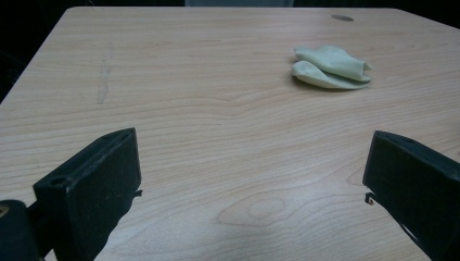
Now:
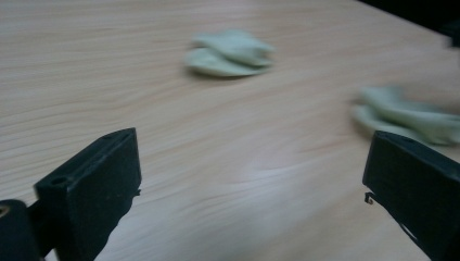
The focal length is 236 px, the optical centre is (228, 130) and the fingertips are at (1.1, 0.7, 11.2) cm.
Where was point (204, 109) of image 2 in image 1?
[313, 115]
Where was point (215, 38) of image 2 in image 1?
[312, 53]
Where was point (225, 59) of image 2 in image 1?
[325, 72]
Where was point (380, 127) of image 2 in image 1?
out of view
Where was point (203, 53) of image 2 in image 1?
[306, 65]
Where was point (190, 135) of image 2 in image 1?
[304, 137]
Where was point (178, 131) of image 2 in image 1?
[292, 132]
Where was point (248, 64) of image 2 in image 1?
[351, 79]
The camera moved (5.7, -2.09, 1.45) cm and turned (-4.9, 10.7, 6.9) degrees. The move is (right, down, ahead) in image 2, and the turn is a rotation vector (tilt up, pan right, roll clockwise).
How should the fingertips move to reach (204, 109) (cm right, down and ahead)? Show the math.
In image 1: (313, 115)
Lens distortion: small
With the camera's turn undone = (313, 115) rotated by (4.9, -10.7, -6.9) degrees = (263, 89)
Disparity in x = 263 - 204 = 59 px
Pixels from centre = 263 - 228 = 35 px
Depth = (focal length * move right - pixels from centre * move ahead) / disparity = (236 * 5.7 - 35 * 1.45) / 59 = (1345.2 - 50.75) / 59 = 1294.45 / 59 = 21.9 cm
Right of the camera = (x - centre x) * depth / focal length = (204 - 228) * 21.9 / 236 = -2.2 cm
Down from the camera = (y - centre y) * depth / focal length = (109 - 130) * 21.9 / 236 = -1.9 cm
From the fingertips = (right, down, depth) - fingertips = (-2.2, -1.9, 21.9) - (1.1, 0.7, 11.2) = (-3.3, -2.6, 10.7) cm
Between the fingers? no
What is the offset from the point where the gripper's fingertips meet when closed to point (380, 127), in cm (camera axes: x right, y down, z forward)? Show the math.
In image 1: out of view, so can't triangulate
Depth ≈ 21.7 cm
Right of the camera = (x - centre x) * depth / focal length = (380 - 228) * 21.7 / 236 = 14.0 cm
Down from the camera = (y - centre y) * depth / focal length = (127 - 130) * 21.7 / 236 = -0.3 cm
From the fingertips = (right, down, depth) - fingertips = (14.0, -0.3, 21.7) - (1.1, 0.7, 11.2) = (12.9, -1.0, 10.5) cm
Between the fingers? no
